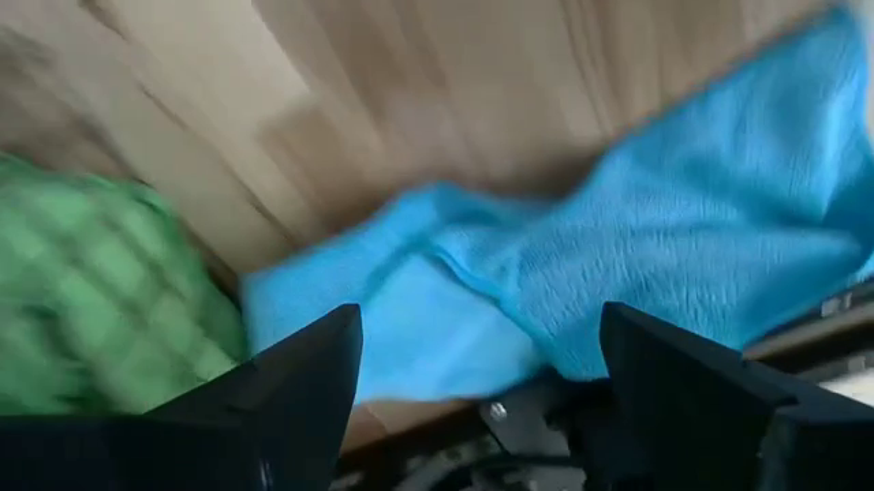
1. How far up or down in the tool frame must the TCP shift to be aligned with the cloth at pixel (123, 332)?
down 0.03 meters
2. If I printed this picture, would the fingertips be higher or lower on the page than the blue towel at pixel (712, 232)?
lower
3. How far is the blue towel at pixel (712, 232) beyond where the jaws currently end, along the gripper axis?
0.10 meters
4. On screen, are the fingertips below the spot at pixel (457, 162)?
yes
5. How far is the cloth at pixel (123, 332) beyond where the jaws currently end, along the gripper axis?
0.04 meters
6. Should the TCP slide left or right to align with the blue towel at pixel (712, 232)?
right
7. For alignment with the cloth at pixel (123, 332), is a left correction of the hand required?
yes
